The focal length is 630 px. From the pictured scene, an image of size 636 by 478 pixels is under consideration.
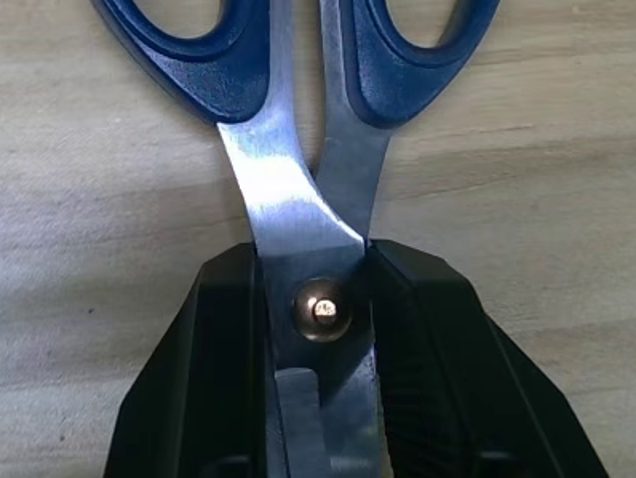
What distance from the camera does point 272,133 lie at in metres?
0.098

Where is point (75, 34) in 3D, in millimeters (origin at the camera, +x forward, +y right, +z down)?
(102, -41, -35)

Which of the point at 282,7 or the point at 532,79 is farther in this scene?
the point at 532,79

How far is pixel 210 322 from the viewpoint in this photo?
0.075m

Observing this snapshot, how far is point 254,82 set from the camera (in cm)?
9.5

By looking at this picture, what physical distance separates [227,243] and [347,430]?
0.116 feet

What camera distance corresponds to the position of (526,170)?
0.120m

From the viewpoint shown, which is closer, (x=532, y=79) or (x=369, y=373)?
(x=369, y=373)

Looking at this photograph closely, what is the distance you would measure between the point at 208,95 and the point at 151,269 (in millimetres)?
30

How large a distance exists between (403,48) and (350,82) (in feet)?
0.034

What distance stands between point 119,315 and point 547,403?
0.065m

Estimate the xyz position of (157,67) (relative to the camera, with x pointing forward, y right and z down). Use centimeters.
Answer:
(9.2, -2.4, -2.6)

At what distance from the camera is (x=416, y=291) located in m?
0.080

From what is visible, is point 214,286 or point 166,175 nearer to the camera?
point 214,286

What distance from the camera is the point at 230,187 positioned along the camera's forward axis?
10.6 centimetres

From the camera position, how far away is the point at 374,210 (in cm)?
11.2

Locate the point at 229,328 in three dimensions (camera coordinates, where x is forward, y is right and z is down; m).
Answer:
(0.074, -0.011, 0.010)

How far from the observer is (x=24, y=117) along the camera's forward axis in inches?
3.90

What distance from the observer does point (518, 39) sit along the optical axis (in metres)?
0.121

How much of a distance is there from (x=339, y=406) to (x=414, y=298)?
29 millimetres

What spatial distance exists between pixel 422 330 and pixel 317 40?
2.18 inches
